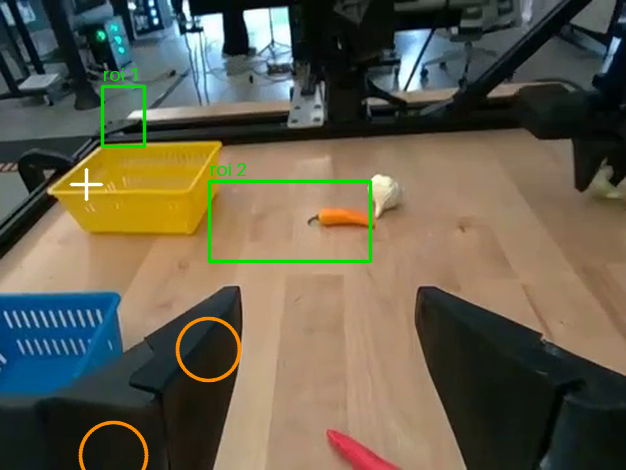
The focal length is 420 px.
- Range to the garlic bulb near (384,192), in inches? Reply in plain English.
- Somewhere near 16.7 inches.
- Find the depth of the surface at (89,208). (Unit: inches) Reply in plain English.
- 16.2 inches, roughly.
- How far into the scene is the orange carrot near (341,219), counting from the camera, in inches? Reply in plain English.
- It's about 16.5 inches away.
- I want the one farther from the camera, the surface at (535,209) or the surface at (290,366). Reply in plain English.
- The farther one is the surface at (535,209).
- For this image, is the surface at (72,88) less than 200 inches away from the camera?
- Yes.
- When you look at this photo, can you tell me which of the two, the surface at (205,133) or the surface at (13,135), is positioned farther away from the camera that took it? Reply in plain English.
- The surface at (13,135) lies farther out.
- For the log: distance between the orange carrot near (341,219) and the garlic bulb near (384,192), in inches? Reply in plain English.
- Looks like 2.0 inches.
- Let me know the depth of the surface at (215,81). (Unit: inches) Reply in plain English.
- Looks like 138.9 inches.
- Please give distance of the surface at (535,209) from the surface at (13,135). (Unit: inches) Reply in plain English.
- About 144.7 inches.
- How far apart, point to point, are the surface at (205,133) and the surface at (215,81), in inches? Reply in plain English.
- I'd say 126.2 inches.
